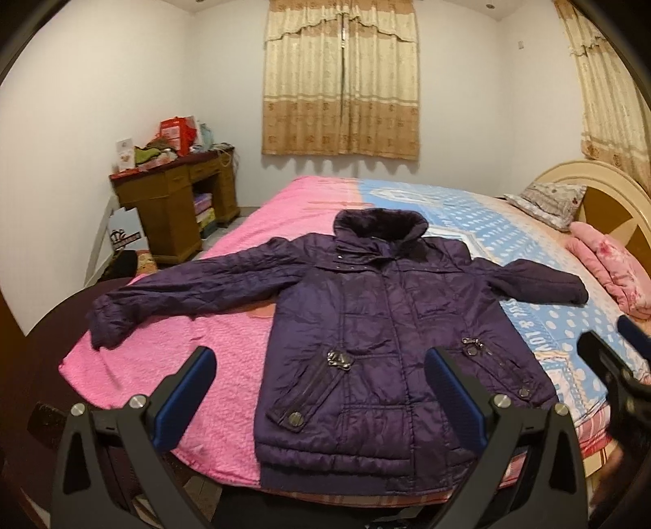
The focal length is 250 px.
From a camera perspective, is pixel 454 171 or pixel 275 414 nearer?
pixel 275 414

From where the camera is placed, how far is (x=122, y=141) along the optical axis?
3.574ft

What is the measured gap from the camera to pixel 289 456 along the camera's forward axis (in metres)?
0.209

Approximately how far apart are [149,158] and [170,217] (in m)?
0.448

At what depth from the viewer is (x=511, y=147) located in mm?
1607

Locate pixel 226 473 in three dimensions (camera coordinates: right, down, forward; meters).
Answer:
(-0.104, 0.224, 0.211)

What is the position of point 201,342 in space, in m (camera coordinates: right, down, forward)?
(-0.173, 0.093, 0.341)

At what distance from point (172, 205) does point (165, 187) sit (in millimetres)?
138

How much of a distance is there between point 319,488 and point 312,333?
0.679 feet

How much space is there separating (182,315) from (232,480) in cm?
27.1

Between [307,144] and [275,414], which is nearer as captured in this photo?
[275,414]

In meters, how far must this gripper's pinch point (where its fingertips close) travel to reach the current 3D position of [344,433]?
0.166

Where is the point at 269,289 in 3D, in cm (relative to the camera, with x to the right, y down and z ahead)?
(-7.8, 1.5, 41.2)

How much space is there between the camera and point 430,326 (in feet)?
1.140

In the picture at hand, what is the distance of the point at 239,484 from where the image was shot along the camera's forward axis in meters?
0.205

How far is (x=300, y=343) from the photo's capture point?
33.1 cm

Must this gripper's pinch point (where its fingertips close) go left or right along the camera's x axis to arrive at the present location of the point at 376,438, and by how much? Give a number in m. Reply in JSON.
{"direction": "right", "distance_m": 0.066}

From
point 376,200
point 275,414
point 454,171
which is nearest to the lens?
point 275,414

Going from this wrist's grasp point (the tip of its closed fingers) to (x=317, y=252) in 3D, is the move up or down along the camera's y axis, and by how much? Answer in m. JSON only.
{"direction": "up", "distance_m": 0.093}

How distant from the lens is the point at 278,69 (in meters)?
1.597

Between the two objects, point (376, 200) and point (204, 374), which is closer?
point (204, 374)

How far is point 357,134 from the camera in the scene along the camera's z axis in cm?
186.3

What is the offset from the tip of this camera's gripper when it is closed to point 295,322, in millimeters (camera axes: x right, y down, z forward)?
(-30, 27, 232)

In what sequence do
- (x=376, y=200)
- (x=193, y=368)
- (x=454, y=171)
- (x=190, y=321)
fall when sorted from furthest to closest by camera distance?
(x=454, y=171) > (x=376, y=200) > (x=190, y=321) > (x=193, y=368)

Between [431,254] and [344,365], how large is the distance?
36.1cm

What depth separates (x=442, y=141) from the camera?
179.5 cm

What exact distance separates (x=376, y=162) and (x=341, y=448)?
2.243m
